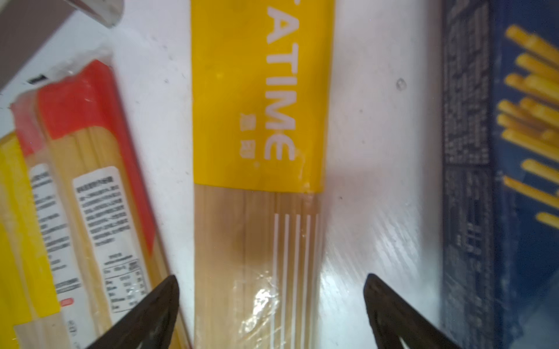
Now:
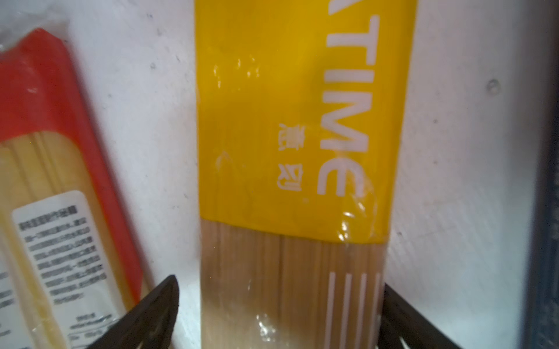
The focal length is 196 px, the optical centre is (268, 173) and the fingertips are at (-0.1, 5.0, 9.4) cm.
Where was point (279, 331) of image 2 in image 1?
[244, 262]
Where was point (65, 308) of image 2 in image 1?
[102, 249]
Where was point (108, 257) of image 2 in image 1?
[132, 214]
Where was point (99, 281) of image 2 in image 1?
[125, 230]
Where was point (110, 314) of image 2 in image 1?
[131, 255]
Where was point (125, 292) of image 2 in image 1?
[142, 241]
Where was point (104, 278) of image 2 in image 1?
[128, 228]
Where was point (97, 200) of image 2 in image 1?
[126, 174]
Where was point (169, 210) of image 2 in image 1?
[175, 184]
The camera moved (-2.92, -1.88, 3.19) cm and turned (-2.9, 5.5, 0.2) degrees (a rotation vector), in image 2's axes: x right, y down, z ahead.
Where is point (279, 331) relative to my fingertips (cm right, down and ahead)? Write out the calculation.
Same point in image 1: (244, 262)
Lens distortion: small
With the camera's turn undone = (244, 262) rotated by (2.9, -5.5, -0.2) degrees = (226, 252)
Parallax in y = 252 - 331 = -79 px
Pixels from centre = 252 - 173 = 79 px
Depth = (focal length * move down - pixels from centre * move ahead) / parallax = (196 * (-1.88) - 79 * 3.19) / (-79) = (-368.48 - 252.01) / (-79) = -620.49 / (-79) = 7.9 cm
Right of the camera ~ 0.5 cm
Down from the camera ~ 6.0 cm
Offset = (right, down, depth) - fingertips = (0.5, 6.0, 7.9) - (-0.1, 5.0, 9.4) = (0.6, 1.0, -1.5) cm
Between the fingers? yes
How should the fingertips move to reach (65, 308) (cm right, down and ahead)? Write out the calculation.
Same point in image 1: (102, 249)
Lens distortion: small
With the camera's turn undone = (102, 249) rotated by (2.9, -5.5, -0.2) degrees = (71, 245)
Parallax in y = 245 - 308 = -63 px
Pixels from centre = 245 - 173 = 72 px
Depth = (focal length * move down - pixels from centre * move ahead) / parallax = (196 * (-1.88) - 72 * 3.19) / (-63) = (-368.48 - 229.68) / (-63) = -598.16 / (-63) = 9.5 cm
Right of the camera ~ -9.8 cm
Down from the camera ~ 6.2 cm
Offset = (right, down, depth) - fingertips = (-9.8, 6.2, 9.5) - (-0.1, 5.0, 9.4) = (-9.7, 1.2, 0.1) cm
Between the fingers? no
